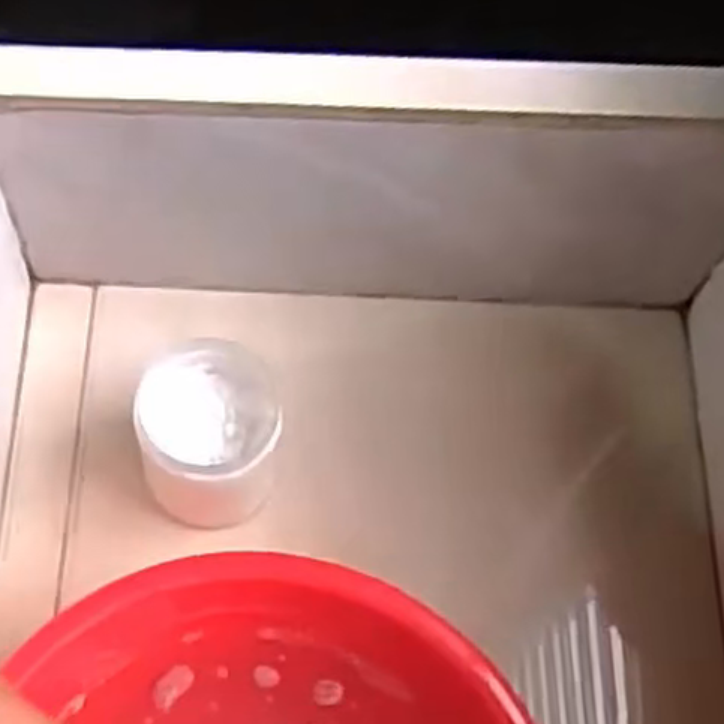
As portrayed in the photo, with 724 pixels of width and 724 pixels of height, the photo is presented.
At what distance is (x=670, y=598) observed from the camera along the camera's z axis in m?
0.693

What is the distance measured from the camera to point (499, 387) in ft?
2.449

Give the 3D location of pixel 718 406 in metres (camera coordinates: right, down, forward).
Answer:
(0.220, 0.030, 0.729)

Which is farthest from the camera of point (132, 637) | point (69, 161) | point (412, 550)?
point (412, 550)

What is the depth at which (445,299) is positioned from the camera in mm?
758

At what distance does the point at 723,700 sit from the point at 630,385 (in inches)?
7.97

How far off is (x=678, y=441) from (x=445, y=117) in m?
0.269

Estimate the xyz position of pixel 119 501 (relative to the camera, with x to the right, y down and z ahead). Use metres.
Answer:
(-0.150, 0.086, 0.664)

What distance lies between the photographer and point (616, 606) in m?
0.696

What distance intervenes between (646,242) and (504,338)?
10.9 cm

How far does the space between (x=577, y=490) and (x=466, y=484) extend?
7.0 centimetres

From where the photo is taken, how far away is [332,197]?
0.664 m

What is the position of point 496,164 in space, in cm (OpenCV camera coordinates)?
(7.2, -10.9, 63.7)

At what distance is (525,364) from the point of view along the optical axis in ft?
2.473

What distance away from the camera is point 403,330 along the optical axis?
75.1 cm

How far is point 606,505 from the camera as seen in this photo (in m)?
0.722

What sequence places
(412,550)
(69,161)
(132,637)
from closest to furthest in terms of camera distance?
(132,637) → (69,161) → (412,550)

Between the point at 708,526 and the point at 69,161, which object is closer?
the point at 69,161

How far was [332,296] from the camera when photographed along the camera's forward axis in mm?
743

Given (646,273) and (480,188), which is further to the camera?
(646,273)

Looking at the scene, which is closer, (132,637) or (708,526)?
(132,637)

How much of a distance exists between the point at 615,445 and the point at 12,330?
0.400m

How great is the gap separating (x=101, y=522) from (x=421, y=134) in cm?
29.5
